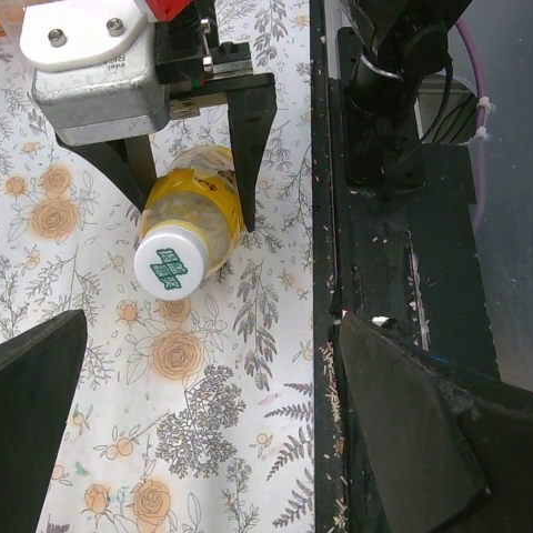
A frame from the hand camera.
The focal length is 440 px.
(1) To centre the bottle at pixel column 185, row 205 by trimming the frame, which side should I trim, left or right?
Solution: right
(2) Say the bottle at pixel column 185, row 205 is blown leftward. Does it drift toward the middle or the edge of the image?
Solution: the edge
